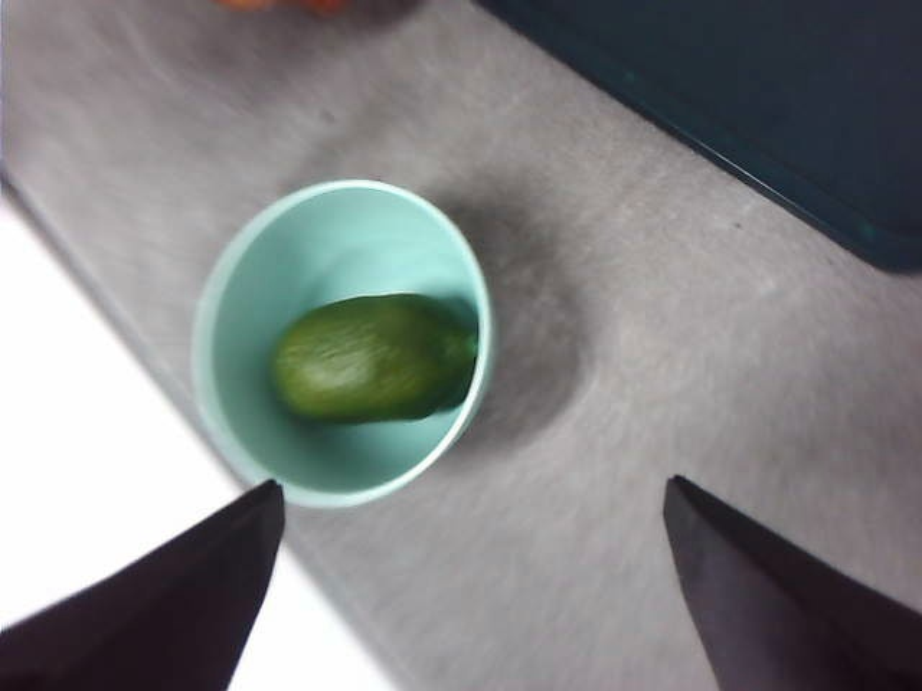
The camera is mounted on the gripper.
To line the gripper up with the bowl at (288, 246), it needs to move eight centimetres left.
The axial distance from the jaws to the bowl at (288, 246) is sixteen centimetres.
